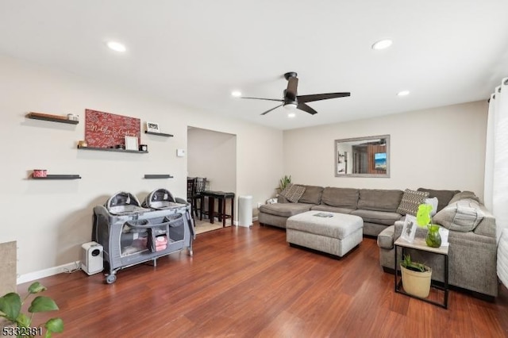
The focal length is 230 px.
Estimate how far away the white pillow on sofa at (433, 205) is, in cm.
380.7
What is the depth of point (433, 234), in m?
2.246
